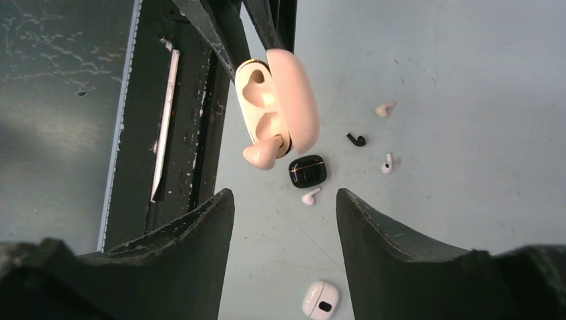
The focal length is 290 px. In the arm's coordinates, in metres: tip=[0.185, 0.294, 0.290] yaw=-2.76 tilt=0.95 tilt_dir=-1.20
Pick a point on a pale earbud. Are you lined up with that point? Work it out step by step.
Pale earbud: pixel (307, 198)
Going straight down, the gripper lands at: (286, 184)
Error right in the image ≈ 0.030 m
Error up in the image ≈ -0.021 m
Image right, in the arm's axes = (cos(yaw), sin(yaw)) = (cos(-2.76), sin(-2.76)) = (-0.928, -0.372)
Image up, in the arm's axes = (-sin(yaw), cos(yaw)) = (0.372, -0.928)
Move = error right * image right + error up * image up = 0.030 * (-0.928, -0.372) + (-0.021) * (0.372, -0.928) = (-0.036, 0.008) m
Target = tip + move = (0.185, 0.294) + (-0.036, 0.008) = (0.149, 0.302) m
Distance to move = sqrt((-0.036)^2 + 0.008^2) = 0.037 m
Lined up (within 0.02 m)? 0.037 >= 0.02, so no
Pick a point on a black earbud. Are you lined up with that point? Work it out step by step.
Black earbud: pixel (358, 143)
Going straight down, the gripper lands at: (286, 184)
Error right in the image ≈ 0.108 m
Error up in the image ≈ 0.059 m
Image right, in the arm's axes = (cos(yaw), sin(yaw)) = (cos(-2.76), sin(-2.76)) = (-0.928, -0.372)
Image up, in the arm's axes = (-sin(yaw), cos(yaw)) = (0.372, -0.928)
Move = error right * image right + error up * image up = 0.108 * (-0.928, -0.372) + 0.059 * (0.372, -0.928) = (-0.078, -0.095) m
Target = tip + move = (0.185, 0.294) + (-0.078, -0.095) = (0.107, 0.199) m
Distance to move = sqrt((-0.078)^2 + (-0.095)^2) = 0.123 m
Lined up (within 0.02 m)? 0.123 >= 0.02, so no
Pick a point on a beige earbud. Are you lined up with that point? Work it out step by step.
Beige earbud: pixel (260, 153)
Going straight down, the gripper lands at: (286, 184)
Error right in the image ≈ -0.011 m
Error up in the image ≈ 0.021 m
Image right, in the arm's axes = (cos(yaw), sin(yaw)) = (cos(-2.76), sin(-2.76)) = (-0.928, -0.372)
Image up, in the arm's axes = (-sin(yaw), cos(yaw)) = (0.372, -0.928)
Move = error right * image right + error up * image up = -0.011 * (-0.928, -0.372) + 0.021 * (0.372, -0.928) = (0.018, -0.015) m
Target = tip + move = (0.185, 0.294) + (0.018, -0.015) = (0.203, 0.279) m
Distance to move = sqrt(0.018^2 + (-0.015)^2) = 0.023 m
Lined up (within 0.02 m)? 0.023 >= 0.02, so no
